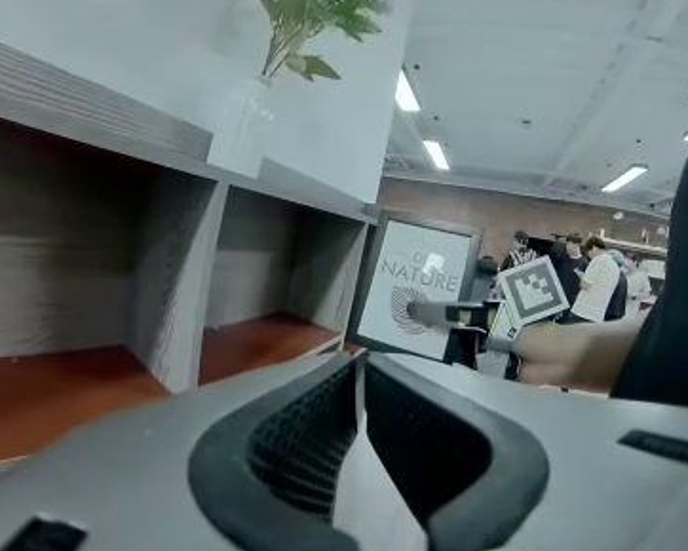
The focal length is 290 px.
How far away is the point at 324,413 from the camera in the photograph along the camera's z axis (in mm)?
98

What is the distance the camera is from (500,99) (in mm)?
2342

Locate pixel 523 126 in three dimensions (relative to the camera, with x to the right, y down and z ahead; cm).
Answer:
(213.2, -168.7, 269.8)

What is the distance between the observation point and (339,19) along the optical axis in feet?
0.744

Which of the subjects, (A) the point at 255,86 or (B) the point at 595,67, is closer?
(A) the point at 255,86

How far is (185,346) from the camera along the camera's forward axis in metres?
0.242

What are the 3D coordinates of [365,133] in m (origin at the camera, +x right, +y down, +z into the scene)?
(0.055, -0.371, 0.689)

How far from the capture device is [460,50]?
180.6 cm

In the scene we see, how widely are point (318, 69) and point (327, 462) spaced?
14.99 inches

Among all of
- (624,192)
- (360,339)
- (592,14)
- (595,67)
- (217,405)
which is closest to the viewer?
(217,405)

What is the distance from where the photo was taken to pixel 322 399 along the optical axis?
9.6 cm

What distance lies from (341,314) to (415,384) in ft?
1.438

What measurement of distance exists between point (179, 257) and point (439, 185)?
16.728 feet

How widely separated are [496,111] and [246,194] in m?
3.282

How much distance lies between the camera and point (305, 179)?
0.515 metres

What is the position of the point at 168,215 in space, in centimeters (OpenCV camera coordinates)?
(-16.9, -5.1, 24.9)

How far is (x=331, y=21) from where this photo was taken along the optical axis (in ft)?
0.753

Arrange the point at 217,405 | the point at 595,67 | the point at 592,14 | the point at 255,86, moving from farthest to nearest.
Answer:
the point at 595,67 > the point at 592,14 > the point at 255,86 > the point at 217,405

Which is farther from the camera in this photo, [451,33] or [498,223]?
[498,223]

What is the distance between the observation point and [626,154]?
243.6 centimetres

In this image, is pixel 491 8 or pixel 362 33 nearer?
pixel 362 33

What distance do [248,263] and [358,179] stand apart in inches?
15.63

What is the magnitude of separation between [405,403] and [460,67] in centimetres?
290.6
